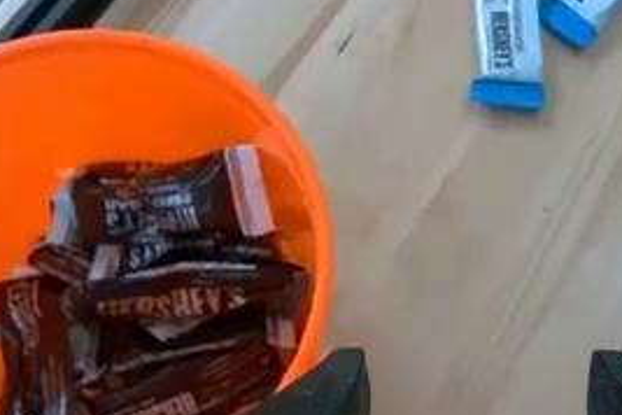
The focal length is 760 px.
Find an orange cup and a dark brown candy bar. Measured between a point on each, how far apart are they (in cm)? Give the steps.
Orange cup: at (57, 101), depth ≈ 24.7 cm
Dark brown candy bar: at (203, 194), depth ≈ 25.2 cm
Gap in the image plane ≈ 5.6 cm
Depth gap = 25.2 - 24.7 = 0.5 cm
Total distance = √(gap in the image plane² + depth gap²) = √(5.6² + 0.5²) = 5.6 cm
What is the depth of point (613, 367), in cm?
9.6
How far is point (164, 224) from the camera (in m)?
0.26
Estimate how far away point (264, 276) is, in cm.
26.1
